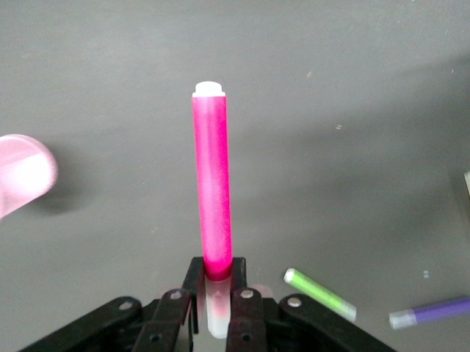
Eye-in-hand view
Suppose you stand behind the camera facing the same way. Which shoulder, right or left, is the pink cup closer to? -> Left
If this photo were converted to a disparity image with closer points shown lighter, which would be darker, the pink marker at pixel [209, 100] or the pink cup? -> The pink cup
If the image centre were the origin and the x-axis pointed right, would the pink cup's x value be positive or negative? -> Negative
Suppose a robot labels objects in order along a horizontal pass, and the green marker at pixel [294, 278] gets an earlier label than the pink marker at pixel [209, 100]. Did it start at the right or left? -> Right
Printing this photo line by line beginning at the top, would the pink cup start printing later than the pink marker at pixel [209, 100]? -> Yes
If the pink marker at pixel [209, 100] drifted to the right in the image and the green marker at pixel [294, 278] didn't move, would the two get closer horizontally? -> Yes
